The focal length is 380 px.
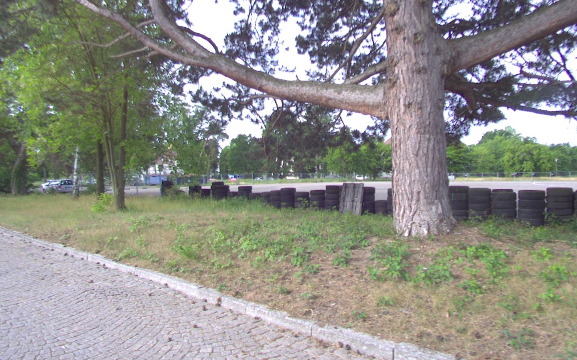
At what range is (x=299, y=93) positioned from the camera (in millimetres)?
8031

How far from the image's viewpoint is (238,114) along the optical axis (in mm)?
14122

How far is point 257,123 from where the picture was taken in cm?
1373

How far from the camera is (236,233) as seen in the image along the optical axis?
8.62m

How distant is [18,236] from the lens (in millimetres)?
10862

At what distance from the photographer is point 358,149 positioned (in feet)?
44.8

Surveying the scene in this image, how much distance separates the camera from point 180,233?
864 cm

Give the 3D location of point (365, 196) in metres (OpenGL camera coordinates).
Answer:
(2.67, -0.55, -13.28)

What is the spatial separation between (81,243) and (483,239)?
7906 millimetres

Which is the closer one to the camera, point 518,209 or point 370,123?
point 518,209

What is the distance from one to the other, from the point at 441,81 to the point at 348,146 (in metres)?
6.78

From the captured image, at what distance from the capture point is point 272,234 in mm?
8343

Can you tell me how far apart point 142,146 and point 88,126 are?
1978mm

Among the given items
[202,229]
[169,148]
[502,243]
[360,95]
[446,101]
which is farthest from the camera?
[169,148]

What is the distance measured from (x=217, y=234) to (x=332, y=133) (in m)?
6.01

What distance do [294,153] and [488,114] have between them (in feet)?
19.6

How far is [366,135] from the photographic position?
501 inches

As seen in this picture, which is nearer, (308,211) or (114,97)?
(308,211)

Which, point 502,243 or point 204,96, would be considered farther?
point 204,96

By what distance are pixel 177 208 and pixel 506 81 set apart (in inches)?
453

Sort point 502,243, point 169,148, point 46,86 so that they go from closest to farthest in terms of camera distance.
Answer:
point 502,243, point 46,86, point 169,148

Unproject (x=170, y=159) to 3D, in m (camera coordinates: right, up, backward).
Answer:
(-5.60, 0.97, -18.41)

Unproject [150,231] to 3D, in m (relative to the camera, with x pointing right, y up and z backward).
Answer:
(-3.12, -1.13, -8.84)
